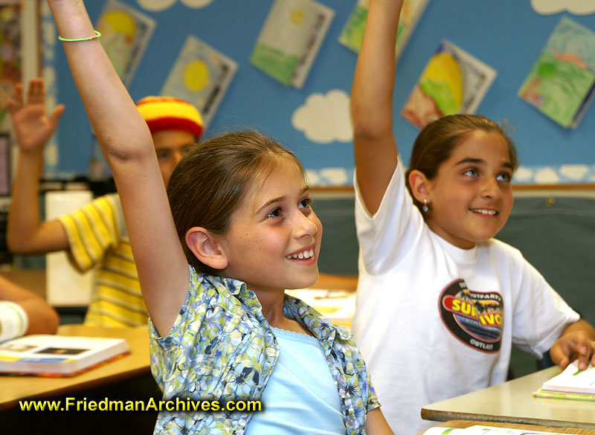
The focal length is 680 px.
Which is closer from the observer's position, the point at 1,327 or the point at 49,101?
the point at 1,327

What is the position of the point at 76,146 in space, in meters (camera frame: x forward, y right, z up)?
(3.48, -1.13, 0.37)

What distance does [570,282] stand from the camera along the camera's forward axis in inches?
98.0

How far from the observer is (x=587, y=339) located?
1451 mm

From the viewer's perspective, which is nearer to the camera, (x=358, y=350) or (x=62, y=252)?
(x=358, y=350)

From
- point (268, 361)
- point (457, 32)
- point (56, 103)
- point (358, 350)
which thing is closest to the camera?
point (268, 361)

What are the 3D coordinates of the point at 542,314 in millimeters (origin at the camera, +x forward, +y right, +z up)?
(1609, 582, -231)

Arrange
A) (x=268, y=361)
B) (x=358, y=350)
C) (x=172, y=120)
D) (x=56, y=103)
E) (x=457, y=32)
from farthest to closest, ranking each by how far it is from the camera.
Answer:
(x=56, y=103), (x=457, y=32), (x=172, y=120), (x=358, y=350), (x=268, y=361)

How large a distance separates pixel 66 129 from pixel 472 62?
206cm

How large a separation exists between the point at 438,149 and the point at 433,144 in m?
0.02

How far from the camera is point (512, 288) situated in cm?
158

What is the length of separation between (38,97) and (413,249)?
4.57ft

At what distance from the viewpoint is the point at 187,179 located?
104 centimetres

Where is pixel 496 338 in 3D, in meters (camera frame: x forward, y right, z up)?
(1.47, 0.43, -0.26)

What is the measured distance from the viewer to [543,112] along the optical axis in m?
2.56

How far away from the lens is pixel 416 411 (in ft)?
4.59

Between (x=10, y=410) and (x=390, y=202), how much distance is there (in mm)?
809

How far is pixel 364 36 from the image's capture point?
51.4 inches

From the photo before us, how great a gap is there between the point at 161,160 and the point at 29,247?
20.9 inches

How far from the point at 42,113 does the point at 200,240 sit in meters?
1.42

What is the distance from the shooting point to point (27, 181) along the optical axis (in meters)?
2.16

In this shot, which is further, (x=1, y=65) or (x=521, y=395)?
(x=1, y=65)

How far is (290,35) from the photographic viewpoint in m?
3.04
